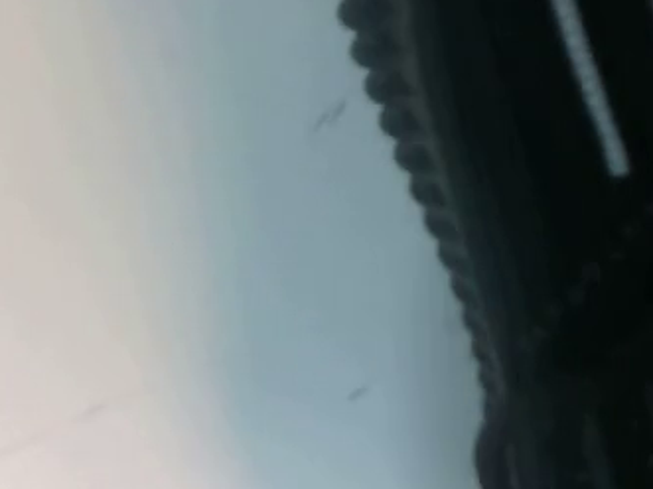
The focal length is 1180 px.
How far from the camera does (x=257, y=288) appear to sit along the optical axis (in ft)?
0.77

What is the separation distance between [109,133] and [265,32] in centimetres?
3.5

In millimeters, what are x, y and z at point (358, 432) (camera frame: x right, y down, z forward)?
(6, 39, 243)

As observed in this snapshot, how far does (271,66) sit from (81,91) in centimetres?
3.5

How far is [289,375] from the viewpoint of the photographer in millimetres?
240

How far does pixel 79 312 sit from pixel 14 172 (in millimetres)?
30

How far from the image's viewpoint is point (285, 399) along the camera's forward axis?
241 millimetres

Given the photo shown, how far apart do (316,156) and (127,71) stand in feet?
0.13

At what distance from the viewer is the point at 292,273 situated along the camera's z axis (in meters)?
0.23

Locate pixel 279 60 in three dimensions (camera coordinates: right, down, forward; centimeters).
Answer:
(-0.9, -3.4, 22.1)

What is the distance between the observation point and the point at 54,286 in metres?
0.23

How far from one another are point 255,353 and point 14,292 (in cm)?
4.8

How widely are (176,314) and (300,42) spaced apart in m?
0.06

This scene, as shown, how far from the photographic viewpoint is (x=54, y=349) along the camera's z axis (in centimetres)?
23.8

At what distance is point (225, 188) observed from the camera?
0.749 feet

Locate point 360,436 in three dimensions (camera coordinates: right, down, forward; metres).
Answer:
(0.007, 0.040, 0.244)

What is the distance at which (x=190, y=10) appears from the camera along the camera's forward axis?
21.9 centimetres

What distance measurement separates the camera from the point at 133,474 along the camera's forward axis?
0.807ft
